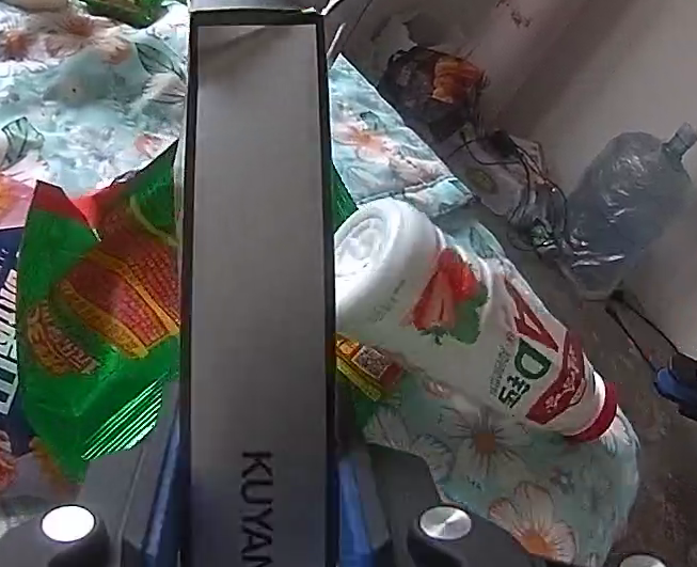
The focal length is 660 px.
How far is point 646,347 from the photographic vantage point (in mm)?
1666

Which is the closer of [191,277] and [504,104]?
[191,277]

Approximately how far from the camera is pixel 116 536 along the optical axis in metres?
0.07

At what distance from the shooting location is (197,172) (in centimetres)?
10.0

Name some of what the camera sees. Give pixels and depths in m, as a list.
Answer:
- stiff grey carton (254, 311): 0.098 m

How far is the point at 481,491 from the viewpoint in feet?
1.06

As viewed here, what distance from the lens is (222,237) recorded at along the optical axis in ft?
0.33

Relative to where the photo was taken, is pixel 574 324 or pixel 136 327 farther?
pixel 574 324

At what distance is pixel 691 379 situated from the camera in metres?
0.31

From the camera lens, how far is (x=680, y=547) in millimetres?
1215

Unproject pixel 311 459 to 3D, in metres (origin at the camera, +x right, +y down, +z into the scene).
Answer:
(-0.005, 0.027, 0.097)

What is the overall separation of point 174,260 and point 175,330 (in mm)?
36

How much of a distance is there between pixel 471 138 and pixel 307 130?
1578 mm

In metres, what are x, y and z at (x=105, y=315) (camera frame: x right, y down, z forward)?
(-0.093, 0.013, 0.241)

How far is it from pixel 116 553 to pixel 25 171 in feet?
0.84

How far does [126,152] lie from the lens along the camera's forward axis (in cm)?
32.8

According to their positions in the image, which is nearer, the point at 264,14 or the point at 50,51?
the point at 264,14

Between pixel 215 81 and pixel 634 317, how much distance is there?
1845 millimetres
